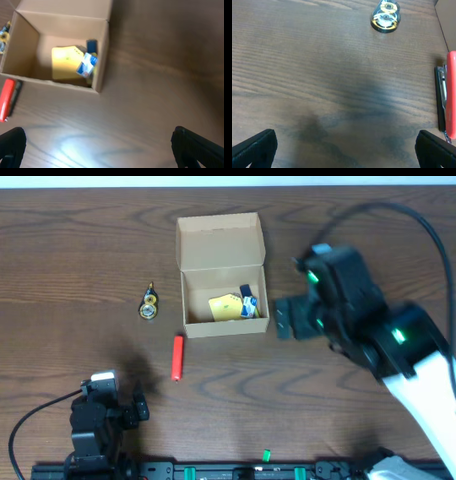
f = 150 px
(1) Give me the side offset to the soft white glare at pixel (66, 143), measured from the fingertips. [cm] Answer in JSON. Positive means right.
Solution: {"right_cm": -7.4}
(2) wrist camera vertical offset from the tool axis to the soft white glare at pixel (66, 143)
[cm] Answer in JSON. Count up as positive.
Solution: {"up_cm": -20.4}
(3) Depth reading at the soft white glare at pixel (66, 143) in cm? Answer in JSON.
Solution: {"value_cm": 35.5}
